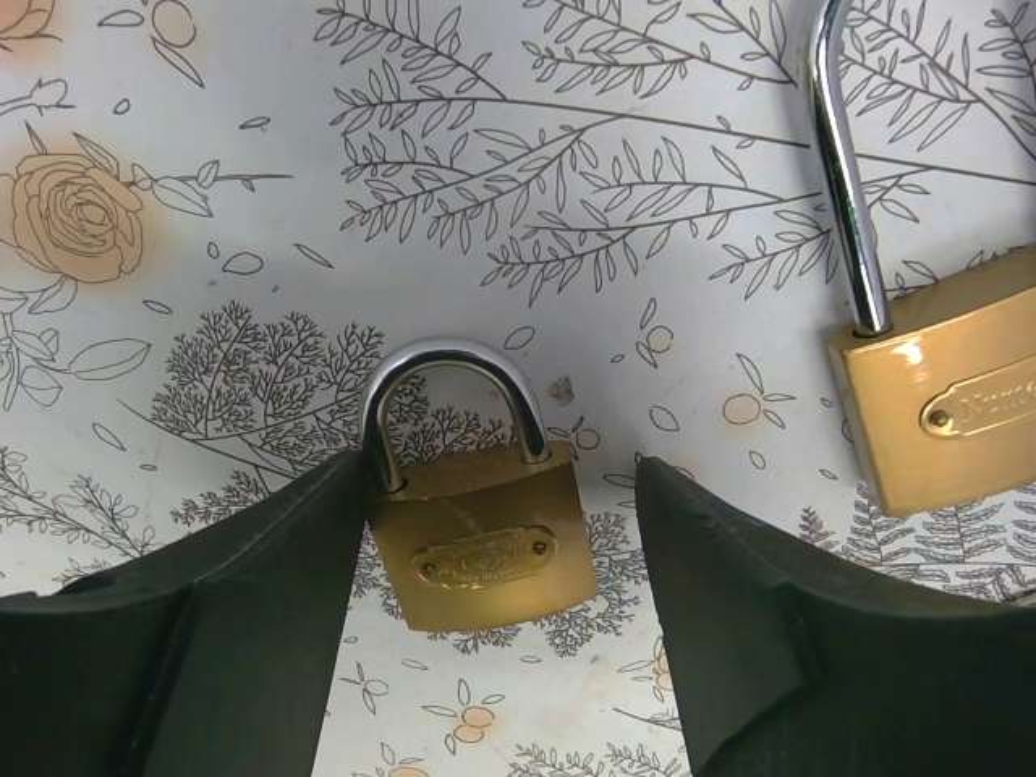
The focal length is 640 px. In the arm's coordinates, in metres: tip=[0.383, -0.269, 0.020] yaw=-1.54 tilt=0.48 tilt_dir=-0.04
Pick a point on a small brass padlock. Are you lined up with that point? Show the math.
Small brass padlock: pixel (479, 543)
Going straight down, the gripper lands at: (499, 471)
Offset right in the image: about -0.004 m
Offset up in the image: about -0.011 m
Image right, in the arm's axes = (cos(yaw), sin(yaw)) = (cos(-1.54), sin(-1.54)) = (0.031, -1.000)
Image up, in the arm's axes = (-sin(yaw), cos(yaw)) = (1.000, 0.031)
Move = offset right * image right + offset up * image up = -0.004 * (0.031, -1.000) + (-0.011) * (1.000, 0.031) = (-0.011, 0.004) m
Goal = tip + move = (0.383, -0.269) + (-0.011, 0.004) = (0.372, -0.265) m
Length of the move = sqrt((-0.011)^2 + 0.004^2) = 0.012 m
Lined up (within 0.02 m)? 0.012 < 0.02, so yes
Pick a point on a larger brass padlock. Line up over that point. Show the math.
Larger brass padlock: pixel (947, 405)
Going straight down, the gripper lands at: (499, 471)
Offset right in the image: about 0.090 m
Offset up in the image: about 0.023 m
Image right, in the arm's axes = (cos(yaw), sin(yaw)) = (cos(-1.54), sin(-1.54)) = (0.031, -1.000)
Image up, in the arm's axes = (-sin(yaw), cos(yaw)) = (1.000, 0.031)
Move = offset right * image right + offset up * image up = 0.090 * (0.031, -1.000) + 0.023 * (1.000, 0.031) = (0.026, -0.089) m
Goal = tip + move = (0.383, -0.269) + (0.026, -0.089) = (0.409, -0.358) m
Length of the move = sqrt(0.026^2 + (-0.089)^2) = 0.093 m
Lined up before the move (within 0.02 m)? 0.093 >= 0.02, so no
